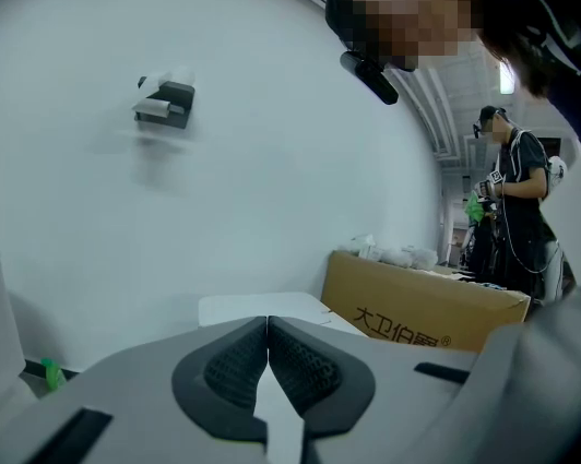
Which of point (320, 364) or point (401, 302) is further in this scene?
point (401, 302)

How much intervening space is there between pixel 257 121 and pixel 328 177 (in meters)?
0.42

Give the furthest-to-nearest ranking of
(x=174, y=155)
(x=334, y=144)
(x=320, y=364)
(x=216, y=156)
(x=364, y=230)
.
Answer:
(x=364, y=230) → (x=334, y=144) → (x=216, y=156) → (x=174, y=155) → (x=320, y=364)

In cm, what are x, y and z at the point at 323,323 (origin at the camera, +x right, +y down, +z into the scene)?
(9.8, 25.4, 42.6)

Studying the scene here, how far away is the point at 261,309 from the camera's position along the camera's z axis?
438mm

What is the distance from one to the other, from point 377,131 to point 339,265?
101.3 cm

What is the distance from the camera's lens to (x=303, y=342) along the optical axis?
7.4cm

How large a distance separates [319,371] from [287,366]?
2.8 cm

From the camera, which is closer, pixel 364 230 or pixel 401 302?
pixel 401 302

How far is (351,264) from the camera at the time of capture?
74.9cm

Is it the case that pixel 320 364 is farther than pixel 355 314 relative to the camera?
No

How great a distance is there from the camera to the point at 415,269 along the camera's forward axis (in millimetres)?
622

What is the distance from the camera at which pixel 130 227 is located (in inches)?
14.32

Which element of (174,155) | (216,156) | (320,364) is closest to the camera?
(320,364)

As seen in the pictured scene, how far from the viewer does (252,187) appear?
58.5cm

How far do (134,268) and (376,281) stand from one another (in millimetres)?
874

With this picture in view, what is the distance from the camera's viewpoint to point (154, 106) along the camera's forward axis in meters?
0.30

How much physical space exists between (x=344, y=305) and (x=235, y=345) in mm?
783

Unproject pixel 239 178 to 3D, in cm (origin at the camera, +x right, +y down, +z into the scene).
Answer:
(-17.7, -19.2, 55.4)

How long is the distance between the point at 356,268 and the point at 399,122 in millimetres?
1568

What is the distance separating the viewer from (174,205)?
0.44 metres

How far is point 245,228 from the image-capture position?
585 mm

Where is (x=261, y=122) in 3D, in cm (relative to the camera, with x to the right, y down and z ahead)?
(-10.2, -42.9, 57.4)
